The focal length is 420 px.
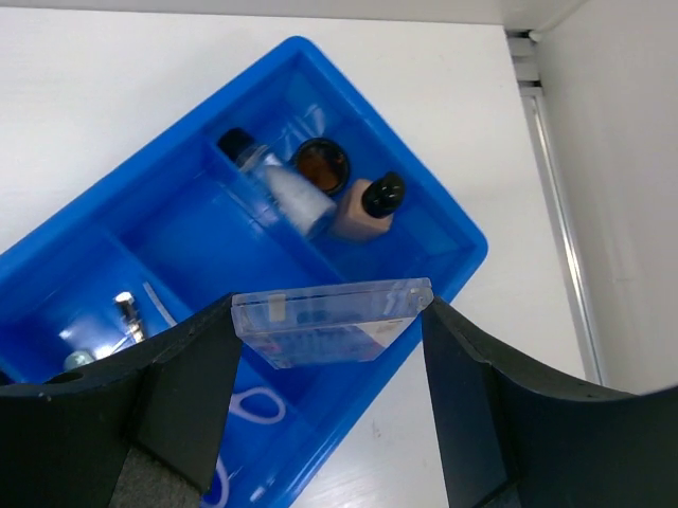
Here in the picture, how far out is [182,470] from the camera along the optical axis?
0.309ft

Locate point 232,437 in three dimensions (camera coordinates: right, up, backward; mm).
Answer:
(-83, -133, -295)

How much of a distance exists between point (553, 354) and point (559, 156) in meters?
0.23

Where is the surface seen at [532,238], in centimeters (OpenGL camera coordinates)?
(18.6, 1.2, -41.9)

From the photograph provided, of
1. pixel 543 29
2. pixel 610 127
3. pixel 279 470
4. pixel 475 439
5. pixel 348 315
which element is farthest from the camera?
pixel 543 29

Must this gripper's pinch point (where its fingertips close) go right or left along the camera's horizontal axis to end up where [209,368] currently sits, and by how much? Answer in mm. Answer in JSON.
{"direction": "left", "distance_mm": 31}

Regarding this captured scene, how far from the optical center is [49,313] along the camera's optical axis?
26.9cm

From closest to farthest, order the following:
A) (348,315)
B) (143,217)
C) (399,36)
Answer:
(348,315) < (143,217) < (399,36)

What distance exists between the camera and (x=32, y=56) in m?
0.29

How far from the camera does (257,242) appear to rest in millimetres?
320

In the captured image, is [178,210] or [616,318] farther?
[616,318]

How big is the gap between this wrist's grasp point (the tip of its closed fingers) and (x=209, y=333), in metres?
0.05

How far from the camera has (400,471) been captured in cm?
34.1

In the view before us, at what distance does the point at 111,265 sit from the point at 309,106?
0.18 meters

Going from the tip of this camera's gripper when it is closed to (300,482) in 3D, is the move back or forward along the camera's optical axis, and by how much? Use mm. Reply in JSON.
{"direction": "forward", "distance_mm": 81}

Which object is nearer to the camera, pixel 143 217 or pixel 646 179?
pixel 143 217

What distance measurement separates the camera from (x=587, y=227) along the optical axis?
0.46m

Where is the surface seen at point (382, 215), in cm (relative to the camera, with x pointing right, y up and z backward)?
(2.3, 2.3, -27.5)

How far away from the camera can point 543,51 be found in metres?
0.48

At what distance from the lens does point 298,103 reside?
12.54 inches

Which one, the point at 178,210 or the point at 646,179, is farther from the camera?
the point at 646,179

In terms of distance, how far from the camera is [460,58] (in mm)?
418

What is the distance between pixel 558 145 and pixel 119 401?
1.688 ft

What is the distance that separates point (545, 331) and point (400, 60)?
29.8cm

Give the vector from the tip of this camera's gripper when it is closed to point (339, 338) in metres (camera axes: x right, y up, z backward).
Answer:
(0.003, -0.013, -0.003)

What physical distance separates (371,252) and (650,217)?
27.9cm

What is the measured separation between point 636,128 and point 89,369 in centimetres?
47.9
